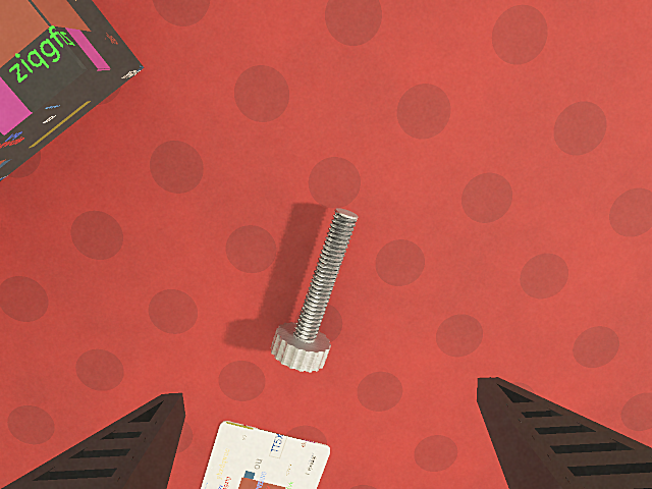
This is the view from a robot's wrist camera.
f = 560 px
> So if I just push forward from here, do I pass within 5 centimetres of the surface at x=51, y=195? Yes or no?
No
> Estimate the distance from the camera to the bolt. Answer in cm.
23.0
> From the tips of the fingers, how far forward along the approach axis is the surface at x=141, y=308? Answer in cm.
12.7
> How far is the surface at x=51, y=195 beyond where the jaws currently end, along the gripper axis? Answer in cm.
12.6
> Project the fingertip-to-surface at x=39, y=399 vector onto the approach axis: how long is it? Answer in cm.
12.7
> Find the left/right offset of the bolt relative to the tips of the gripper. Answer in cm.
0.7 left
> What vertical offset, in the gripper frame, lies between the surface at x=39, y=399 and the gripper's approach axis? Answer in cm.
8.2 down
